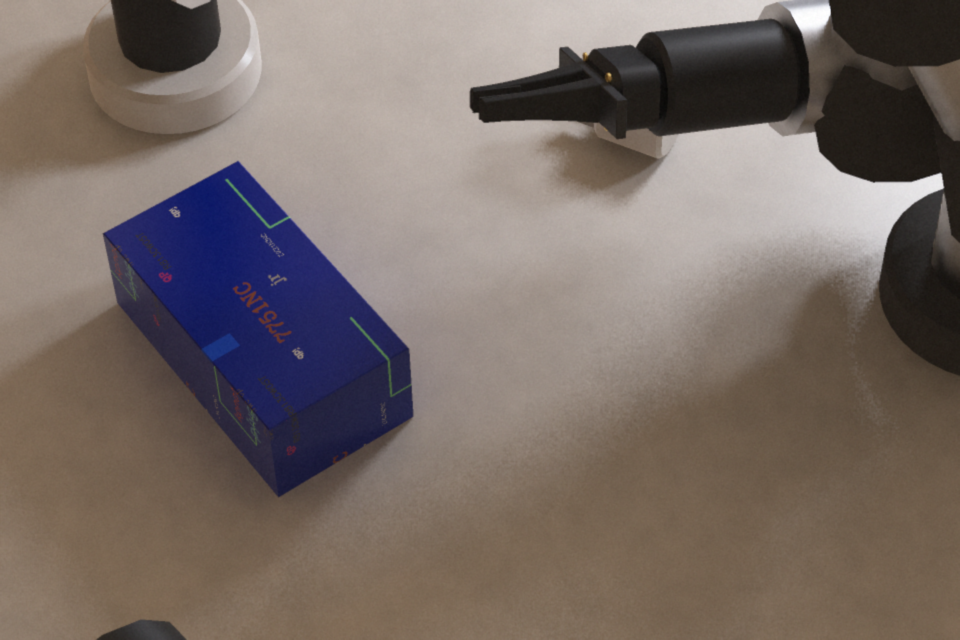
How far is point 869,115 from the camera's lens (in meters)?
1.353

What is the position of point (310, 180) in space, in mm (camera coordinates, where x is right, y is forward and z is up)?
(-104, 1517, 86)

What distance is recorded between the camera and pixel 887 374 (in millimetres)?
1419

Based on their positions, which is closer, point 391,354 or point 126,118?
point 391,354

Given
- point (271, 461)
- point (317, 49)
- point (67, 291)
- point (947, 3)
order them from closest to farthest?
point (947, 3) < point (271, 461) < point (67, 291) < point (317, 49)

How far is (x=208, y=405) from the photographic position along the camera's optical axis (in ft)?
4.593

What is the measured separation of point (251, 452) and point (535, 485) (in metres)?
0.159

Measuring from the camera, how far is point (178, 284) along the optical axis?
4.539ft

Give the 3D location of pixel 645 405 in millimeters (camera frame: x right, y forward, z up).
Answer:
(94, 1408, -49)

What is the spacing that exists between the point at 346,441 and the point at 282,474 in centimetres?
4.3

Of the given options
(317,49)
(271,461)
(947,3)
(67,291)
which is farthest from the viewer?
(317,49)

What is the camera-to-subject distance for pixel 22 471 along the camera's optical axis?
54.58 inches

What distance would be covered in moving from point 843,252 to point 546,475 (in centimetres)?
24.0

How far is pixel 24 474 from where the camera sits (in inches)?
54.53

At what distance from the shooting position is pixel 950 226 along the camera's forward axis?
4.322ft

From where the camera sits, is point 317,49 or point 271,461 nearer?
point 271,461

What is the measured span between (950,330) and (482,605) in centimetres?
31.0

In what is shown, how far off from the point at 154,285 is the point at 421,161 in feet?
0.716

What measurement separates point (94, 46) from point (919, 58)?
1.847 feet

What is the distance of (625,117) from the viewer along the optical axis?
130.1cm

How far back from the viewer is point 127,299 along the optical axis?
4.708 feet

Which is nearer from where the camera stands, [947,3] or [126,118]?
[947,3]

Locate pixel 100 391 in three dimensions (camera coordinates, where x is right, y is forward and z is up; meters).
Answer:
(-0.218, 1.420, -0.041)
